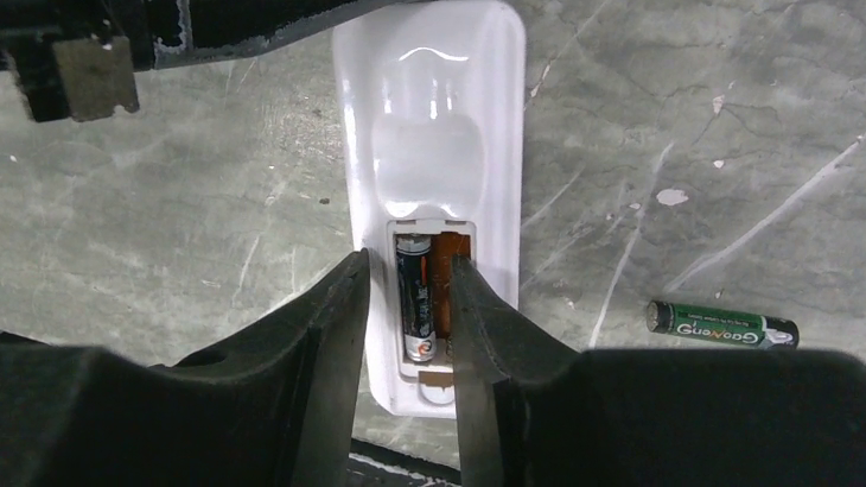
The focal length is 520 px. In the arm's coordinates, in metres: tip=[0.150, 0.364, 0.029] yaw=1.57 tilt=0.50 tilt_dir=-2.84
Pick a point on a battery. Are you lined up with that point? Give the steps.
Battery: at (705, 323)
Going straight down, the gripper lands at: (406, 264)
Offset right in the image ≈ 0.089 m
Offset up in the image ≈ -0.020 m
Image right, in the arm's axes = (cos(yaw), sin(yaw)) = (cos(1.57), sin(1.57)) = (0.001, 1.000)
Image up, in the arm's axes = (-sin(yaw), cos(yaw)) = (-1.000, 0.001)
Move = offset right × image right + offset up × image up = 0.089 × (0.001, 1.000) + (-0.020) × (-1.000, 0.001) = (0.020, 0.089) m
Target = tip + move = (0.150, 0.364) + (0.020, 0.089) = (0.170, 0.453) m
Distance to move = √(0.020² + 0.089²) = 0.091 m
Lined up (within 0.02 m)? 0.091 ≥ 0.02, so no
